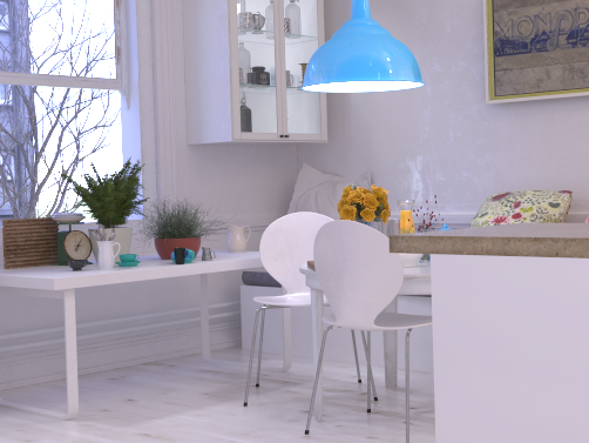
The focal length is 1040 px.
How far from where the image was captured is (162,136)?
6.10 m

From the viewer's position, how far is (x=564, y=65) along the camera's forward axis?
17.8 ft

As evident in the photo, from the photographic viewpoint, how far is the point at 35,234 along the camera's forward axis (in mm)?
5137

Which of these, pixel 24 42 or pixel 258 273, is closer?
pixel 24 42

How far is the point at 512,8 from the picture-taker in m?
5.64

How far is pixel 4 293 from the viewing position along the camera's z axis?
15.9 feet

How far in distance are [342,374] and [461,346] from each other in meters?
2.86

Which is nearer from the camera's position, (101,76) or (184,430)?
(184,430)

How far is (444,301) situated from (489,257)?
0.18 metres

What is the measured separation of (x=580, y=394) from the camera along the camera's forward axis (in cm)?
232

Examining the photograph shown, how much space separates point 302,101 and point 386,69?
6.43 feet

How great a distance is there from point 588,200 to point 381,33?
163cm

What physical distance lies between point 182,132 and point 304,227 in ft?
4.66

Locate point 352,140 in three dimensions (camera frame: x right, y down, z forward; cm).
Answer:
(37, -51, 657)

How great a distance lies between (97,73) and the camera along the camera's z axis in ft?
19.5

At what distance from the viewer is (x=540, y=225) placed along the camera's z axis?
297cm

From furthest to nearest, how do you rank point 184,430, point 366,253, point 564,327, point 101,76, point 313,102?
point 313,102, point 101,76, point 184,430, point 366,253, point 564,327

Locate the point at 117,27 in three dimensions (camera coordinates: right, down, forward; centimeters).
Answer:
(-102, -112, 604)

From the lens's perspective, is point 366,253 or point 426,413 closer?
point 366,253

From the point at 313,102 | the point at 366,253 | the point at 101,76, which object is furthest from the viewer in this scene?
the point at 313,102

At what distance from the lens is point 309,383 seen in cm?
513

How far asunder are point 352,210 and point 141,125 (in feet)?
6.73

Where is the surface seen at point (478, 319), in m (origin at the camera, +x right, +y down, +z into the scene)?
(0.44, 0.24, 2.50)
